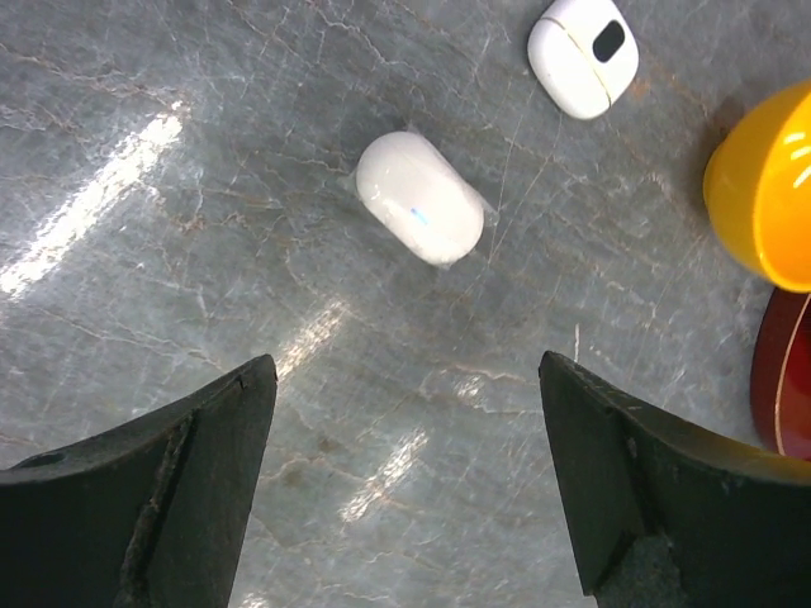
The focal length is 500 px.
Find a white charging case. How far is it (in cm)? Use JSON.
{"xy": [584, 51], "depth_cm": 21.9}
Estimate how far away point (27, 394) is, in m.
0.211
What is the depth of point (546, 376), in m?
0.141
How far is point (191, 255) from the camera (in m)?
0.215
